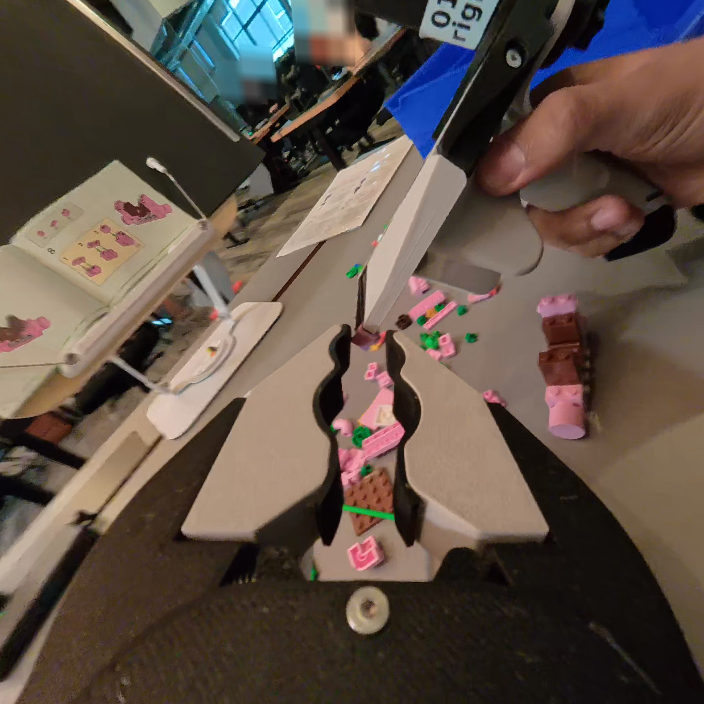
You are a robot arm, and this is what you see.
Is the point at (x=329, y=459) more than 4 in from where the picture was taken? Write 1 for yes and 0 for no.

0

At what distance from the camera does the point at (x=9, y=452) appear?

I'd say 105.4 in.

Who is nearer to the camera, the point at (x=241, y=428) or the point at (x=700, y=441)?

The point at (x=241, y=428) sits closer.

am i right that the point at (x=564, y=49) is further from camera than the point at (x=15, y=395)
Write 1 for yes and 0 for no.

0

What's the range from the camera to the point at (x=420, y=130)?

Around 18.0 in.

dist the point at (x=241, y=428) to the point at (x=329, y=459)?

0.9 in

